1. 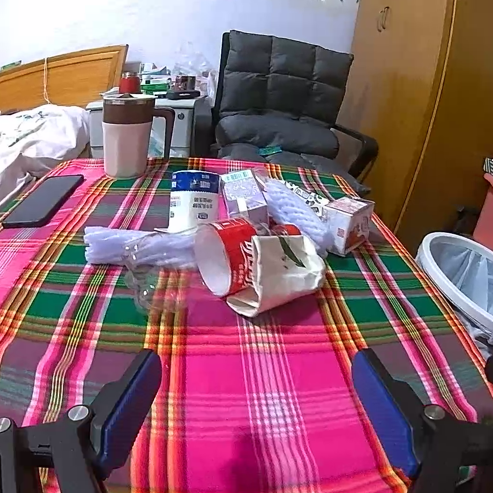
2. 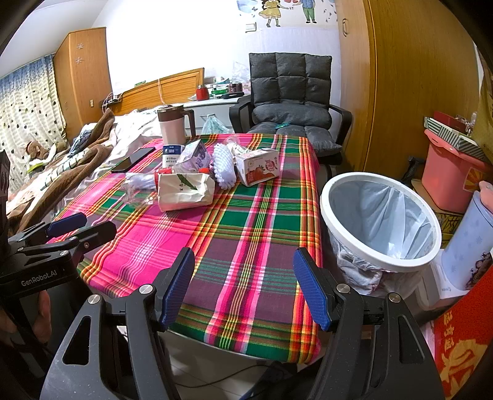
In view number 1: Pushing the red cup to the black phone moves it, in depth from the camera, farther
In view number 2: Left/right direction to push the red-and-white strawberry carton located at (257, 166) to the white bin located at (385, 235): right.
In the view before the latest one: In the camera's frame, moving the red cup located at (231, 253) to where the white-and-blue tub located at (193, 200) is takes 41 mm to the left, 54 mm up and 56 mm forward.
